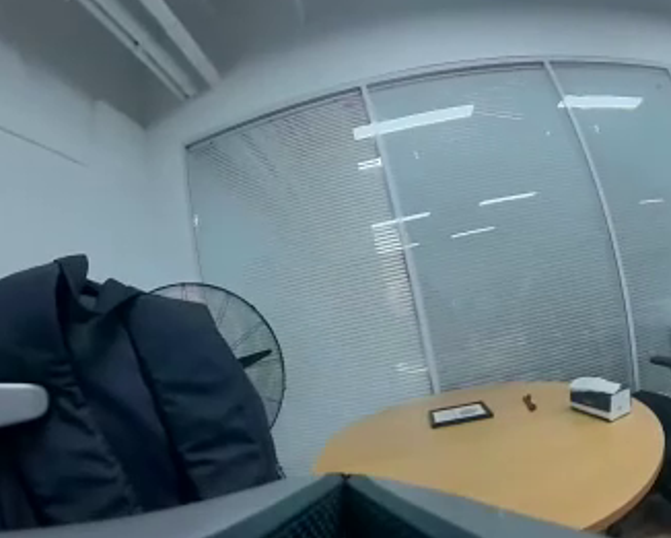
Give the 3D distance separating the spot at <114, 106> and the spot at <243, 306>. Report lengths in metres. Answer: I'd say 1.531 m.
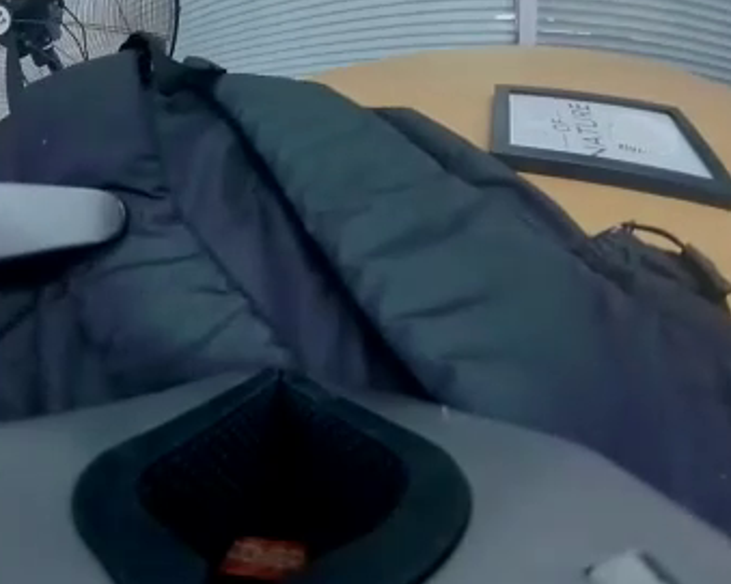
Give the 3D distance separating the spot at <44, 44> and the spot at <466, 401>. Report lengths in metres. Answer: I'd say 0.936 m.
